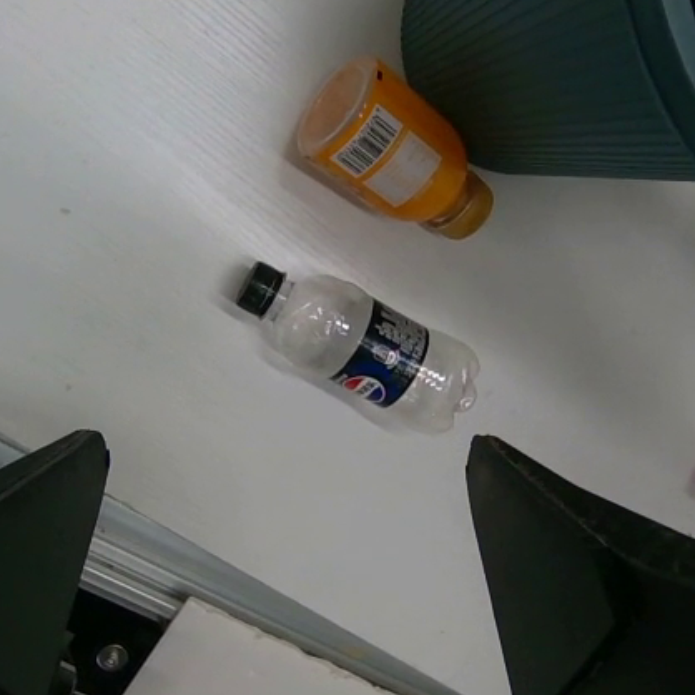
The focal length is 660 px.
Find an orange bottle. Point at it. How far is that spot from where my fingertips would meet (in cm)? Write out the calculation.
Where the fingertips would meet: pixel (282, 447), depth ≈ 14.9 cm
Orange bottle: pixel (369, 130), depth ≈ 33.5 cm
Forward = object depth - fingertip depth = 33.5 - 14.9 = 18.6 cm
Right of the fingertips ≈ 3.8 cm
Down from the fingertips ≈ -14.2 cm
Total distance = √(forward² + right² + down²) = √(18.6² + 3.8² + (-14.2)²) = 23.7 cm
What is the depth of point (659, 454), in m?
0.514
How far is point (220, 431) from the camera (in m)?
0.431
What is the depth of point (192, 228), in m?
0.397
